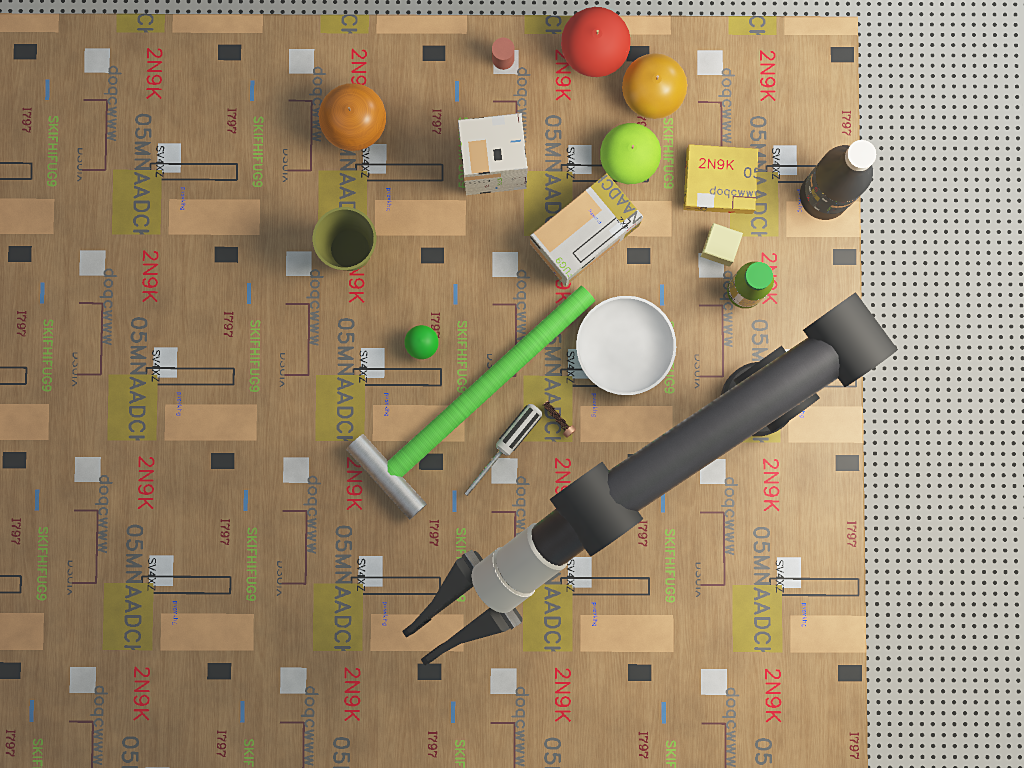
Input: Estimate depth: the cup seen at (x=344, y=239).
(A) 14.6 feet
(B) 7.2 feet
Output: (B)
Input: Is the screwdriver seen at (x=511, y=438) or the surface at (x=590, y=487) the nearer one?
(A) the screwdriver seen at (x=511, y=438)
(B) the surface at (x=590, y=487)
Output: (B)
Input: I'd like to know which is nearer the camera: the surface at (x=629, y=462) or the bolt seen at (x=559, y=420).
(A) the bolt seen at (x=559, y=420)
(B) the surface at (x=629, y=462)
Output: (B)
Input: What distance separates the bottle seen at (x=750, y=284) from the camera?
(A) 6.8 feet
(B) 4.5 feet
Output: (A)
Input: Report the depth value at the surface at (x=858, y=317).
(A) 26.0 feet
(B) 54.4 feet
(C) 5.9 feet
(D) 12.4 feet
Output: (C)
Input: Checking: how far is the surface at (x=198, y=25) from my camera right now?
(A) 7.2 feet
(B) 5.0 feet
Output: (A)
